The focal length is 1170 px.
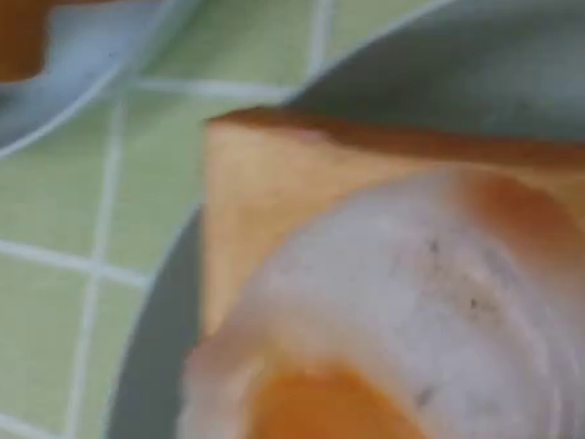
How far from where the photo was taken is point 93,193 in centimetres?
23.7

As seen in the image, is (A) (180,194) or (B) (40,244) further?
(B) (40,244)

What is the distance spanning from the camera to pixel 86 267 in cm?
23.9

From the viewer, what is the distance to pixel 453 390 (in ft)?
0.413

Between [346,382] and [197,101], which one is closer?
[346,382]

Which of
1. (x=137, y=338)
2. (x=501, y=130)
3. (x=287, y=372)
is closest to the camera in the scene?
(x=287, y=372)

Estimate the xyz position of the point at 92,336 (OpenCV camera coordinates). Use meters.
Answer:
(-0.041, 0.024, 0.238)

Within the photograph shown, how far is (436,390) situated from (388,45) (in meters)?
0.075

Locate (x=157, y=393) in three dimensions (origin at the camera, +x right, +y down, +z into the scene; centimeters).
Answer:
(-2.6, 3.3, 22.3)

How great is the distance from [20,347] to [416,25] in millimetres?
117

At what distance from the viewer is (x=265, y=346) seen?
0.474 ft

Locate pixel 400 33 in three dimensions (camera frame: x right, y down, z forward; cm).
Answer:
(1.6, -2.8, 18.4)

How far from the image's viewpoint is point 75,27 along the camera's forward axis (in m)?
0.241

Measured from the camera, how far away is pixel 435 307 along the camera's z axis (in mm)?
128

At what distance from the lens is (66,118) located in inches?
9.03

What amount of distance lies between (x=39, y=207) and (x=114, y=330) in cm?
3.3

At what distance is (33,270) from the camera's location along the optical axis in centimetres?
24.7

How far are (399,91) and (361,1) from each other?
20 millimetres

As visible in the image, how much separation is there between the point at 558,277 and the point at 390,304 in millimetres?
19

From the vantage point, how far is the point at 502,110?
18.8 cm

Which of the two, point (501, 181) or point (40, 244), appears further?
point (40, 244)

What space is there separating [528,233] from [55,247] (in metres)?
0.139

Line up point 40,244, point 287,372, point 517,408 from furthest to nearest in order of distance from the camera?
point 40,244 > point 287,372 > point 517,408
